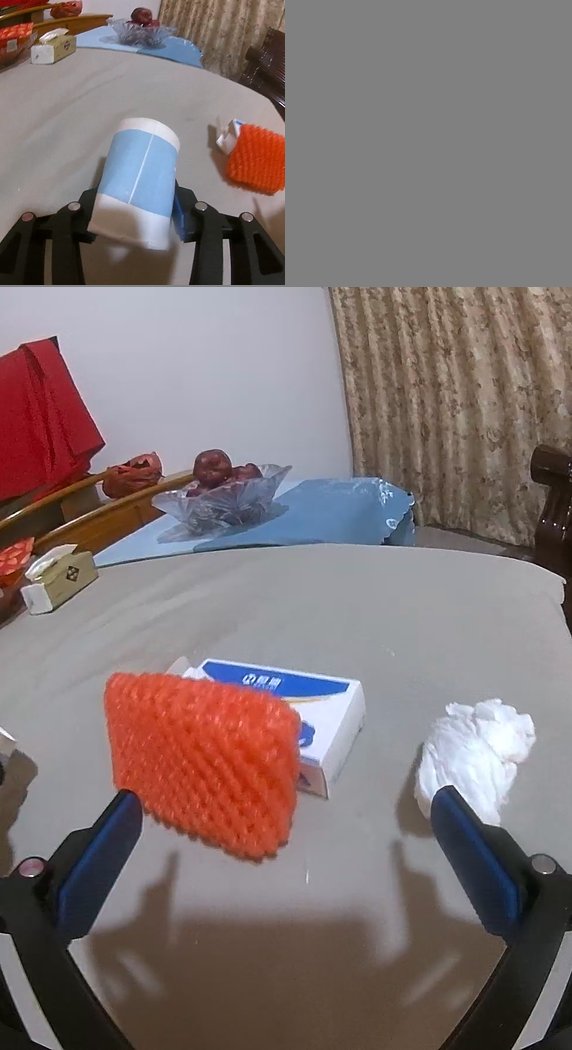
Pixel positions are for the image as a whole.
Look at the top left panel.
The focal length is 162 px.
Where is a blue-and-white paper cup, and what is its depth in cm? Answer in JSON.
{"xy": [137, 186], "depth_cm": 7.6}
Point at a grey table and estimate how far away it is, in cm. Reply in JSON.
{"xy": [31, 122], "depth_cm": 19.4}
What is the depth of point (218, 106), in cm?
28.9
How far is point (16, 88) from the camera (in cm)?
25.4
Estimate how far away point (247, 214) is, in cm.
6.4
